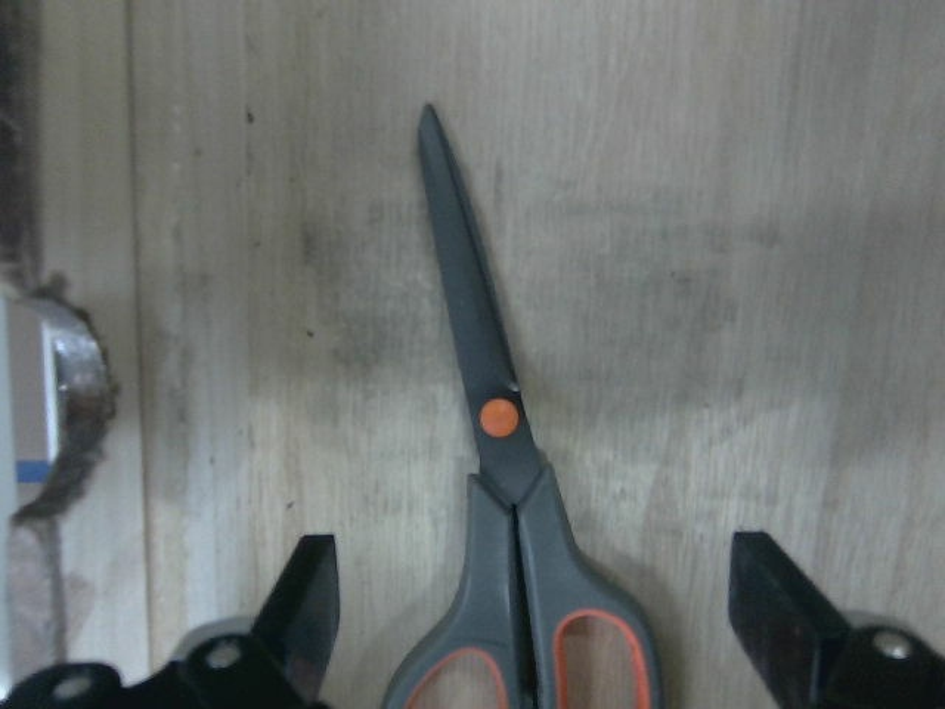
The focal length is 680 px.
If you want to line up with the handle at (569, 591), is it a left or a right move?
It's right for the handle at (569, 591).
